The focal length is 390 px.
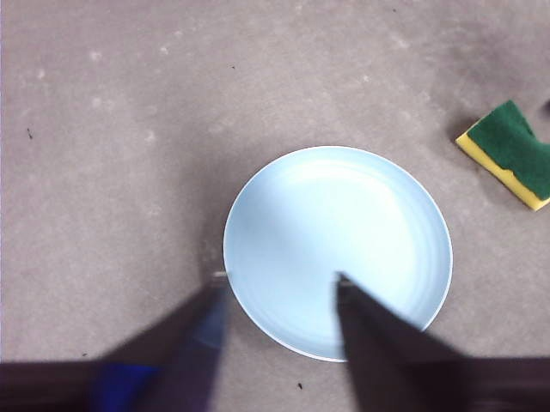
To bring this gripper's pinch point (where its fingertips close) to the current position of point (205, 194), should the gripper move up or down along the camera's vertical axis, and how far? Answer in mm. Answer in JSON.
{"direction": "up", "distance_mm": 40}

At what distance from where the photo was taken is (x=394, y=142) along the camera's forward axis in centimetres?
43.2

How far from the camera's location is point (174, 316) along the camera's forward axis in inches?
3.87

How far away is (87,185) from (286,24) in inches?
12.49

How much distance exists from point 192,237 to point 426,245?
0.224m

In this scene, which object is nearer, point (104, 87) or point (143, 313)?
point (143, 313)

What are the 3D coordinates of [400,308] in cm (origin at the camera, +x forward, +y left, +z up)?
(34.7, -10.5, -9.0)

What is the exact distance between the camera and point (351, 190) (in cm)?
39.8

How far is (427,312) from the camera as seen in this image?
0.336 meters

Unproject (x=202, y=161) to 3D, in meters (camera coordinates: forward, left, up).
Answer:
(0.421, 0.086, 0.049)

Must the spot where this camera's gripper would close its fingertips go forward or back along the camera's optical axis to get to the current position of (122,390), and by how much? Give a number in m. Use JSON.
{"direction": "back", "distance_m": 0.073}

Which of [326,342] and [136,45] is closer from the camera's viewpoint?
[326,342]

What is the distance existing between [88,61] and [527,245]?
1.743ft

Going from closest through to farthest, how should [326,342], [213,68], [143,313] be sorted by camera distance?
[326,342] → [143,313] → [213,68]

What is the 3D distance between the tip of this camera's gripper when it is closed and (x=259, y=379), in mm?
230

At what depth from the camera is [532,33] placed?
0.507m

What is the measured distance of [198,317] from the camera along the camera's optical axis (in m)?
0.097

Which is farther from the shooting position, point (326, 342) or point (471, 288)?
point (471, 288)

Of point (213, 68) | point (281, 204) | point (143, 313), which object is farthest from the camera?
point (213, 68)

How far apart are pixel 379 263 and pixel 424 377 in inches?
12.19

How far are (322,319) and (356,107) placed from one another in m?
0.246

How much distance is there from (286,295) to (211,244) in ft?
0.293

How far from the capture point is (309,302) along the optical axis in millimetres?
351

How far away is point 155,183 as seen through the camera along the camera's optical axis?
40.9 centimetres

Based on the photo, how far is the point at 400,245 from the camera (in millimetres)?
373

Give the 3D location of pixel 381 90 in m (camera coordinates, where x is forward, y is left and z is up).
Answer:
(0.464, -0.118, 0.138)

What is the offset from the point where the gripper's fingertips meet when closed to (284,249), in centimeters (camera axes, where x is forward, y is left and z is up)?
(24.0, -0.3, -1.4)
